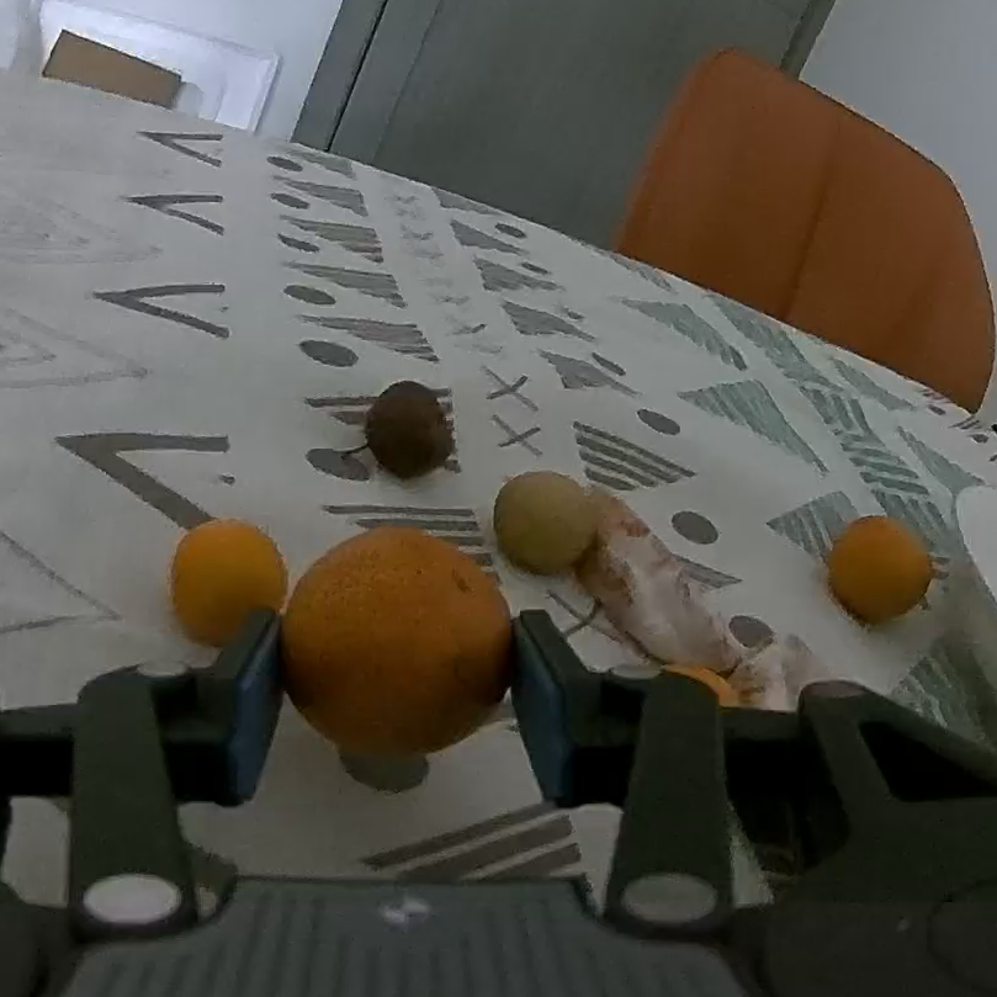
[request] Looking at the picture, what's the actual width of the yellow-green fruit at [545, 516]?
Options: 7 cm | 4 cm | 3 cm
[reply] 3 cm
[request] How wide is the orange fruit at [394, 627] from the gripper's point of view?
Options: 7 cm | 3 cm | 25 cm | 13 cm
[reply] 3 cm
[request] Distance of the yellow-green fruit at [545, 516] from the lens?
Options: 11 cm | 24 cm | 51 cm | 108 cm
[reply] 24 cm
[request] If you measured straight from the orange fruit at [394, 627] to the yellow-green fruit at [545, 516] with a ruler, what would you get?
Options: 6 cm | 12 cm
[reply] 12 cm
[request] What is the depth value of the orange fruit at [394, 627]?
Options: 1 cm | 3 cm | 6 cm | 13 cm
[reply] 13 cm
